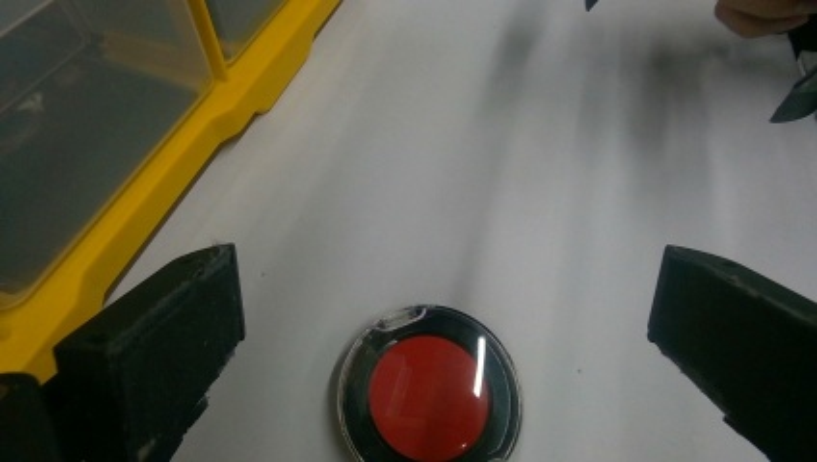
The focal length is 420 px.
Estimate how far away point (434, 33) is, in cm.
26.3
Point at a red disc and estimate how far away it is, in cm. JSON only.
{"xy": [430, 399], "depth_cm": 14.2}
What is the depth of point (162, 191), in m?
0.164
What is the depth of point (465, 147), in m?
0.215
